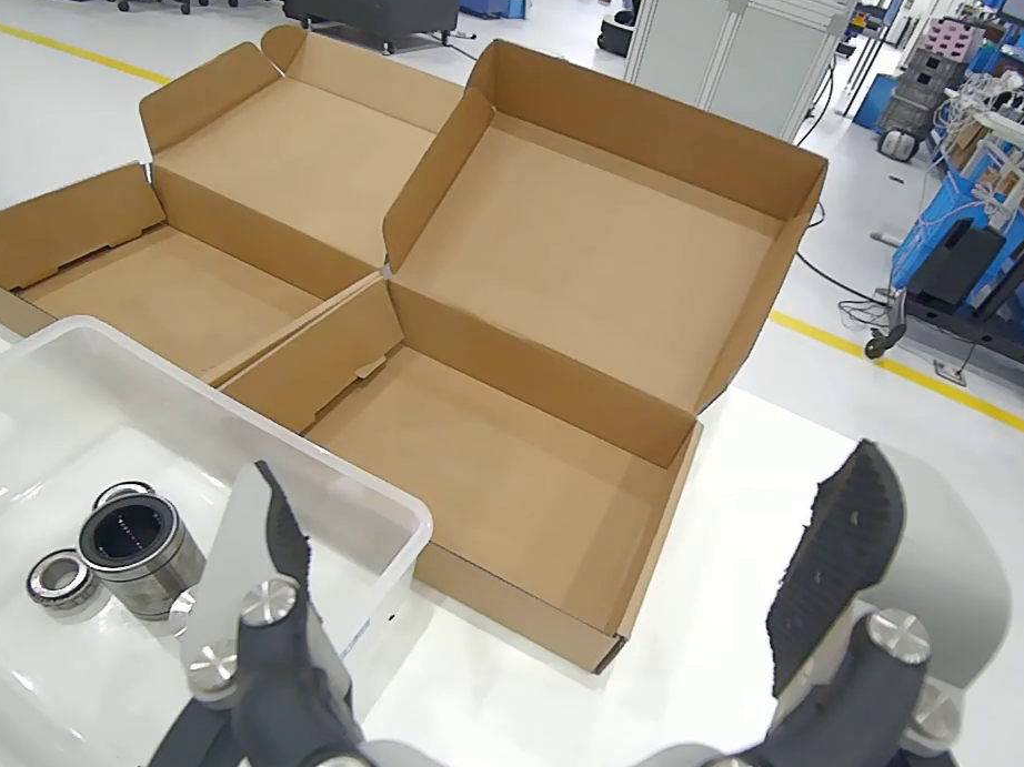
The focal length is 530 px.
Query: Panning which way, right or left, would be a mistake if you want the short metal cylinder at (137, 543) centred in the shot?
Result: right
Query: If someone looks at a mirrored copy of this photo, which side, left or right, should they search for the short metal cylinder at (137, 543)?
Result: right
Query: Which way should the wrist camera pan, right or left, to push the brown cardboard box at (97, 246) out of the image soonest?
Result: right
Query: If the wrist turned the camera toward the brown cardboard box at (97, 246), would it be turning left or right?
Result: left
